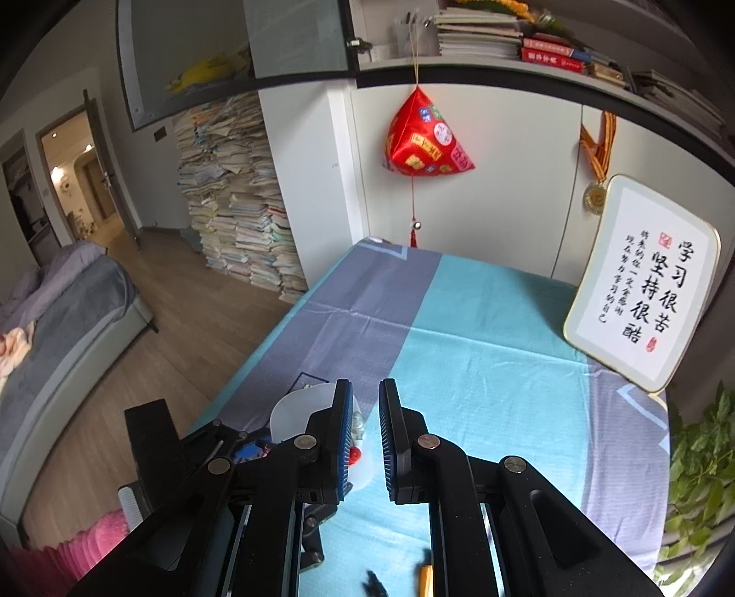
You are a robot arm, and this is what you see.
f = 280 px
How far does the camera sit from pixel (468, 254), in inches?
26.7 inches
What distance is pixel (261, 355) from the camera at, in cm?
36.1 centimetres
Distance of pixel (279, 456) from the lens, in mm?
68 millimetres
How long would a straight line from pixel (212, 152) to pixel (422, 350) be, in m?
1.178 metres
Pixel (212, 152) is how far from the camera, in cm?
92.7 centimetres
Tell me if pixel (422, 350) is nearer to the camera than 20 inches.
Yes
